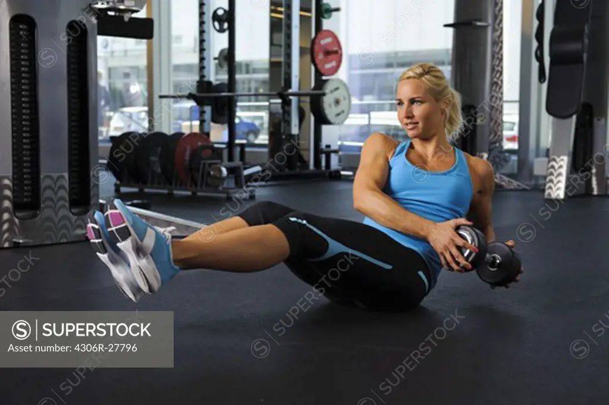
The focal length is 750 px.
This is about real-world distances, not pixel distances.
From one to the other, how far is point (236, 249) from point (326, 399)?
415 mm

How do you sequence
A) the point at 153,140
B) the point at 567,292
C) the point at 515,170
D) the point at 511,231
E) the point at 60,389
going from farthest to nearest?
the point at 515,170 → the point at 153,140 → the point at 511,231 → the point at 567,292 → the point at 60,389

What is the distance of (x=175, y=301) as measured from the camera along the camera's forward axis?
7.45ft

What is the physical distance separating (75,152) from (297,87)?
4.01 m

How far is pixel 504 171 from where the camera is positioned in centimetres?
731

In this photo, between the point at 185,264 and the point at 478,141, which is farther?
the point at 478,141

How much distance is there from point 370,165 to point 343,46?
7.16 meters

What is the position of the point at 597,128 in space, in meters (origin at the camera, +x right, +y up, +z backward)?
(2.39, 0.60, -6.12)

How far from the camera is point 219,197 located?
573 cm

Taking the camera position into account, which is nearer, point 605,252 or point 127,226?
point 127,226

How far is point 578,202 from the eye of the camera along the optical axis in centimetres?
552

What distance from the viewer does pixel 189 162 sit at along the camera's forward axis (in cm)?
571

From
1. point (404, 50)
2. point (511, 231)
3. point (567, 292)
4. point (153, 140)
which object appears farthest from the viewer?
point (404, 50)

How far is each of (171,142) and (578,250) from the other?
11.1ft

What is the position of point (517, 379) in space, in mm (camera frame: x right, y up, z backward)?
(438, -364, -1546)

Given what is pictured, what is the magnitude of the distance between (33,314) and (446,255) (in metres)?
1.11

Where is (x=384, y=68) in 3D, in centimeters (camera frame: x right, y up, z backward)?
(94, 158, -889)

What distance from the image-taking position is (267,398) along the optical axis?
1.40m

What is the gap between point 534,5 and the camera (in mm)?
6949

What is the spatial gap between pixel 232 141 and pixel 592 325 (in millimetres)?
4846

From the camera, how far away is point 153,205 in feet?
17.0

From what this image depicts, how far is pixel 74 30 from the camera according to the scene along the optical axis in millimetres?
3449

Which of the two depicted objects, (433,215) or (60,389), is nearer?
(60,389)
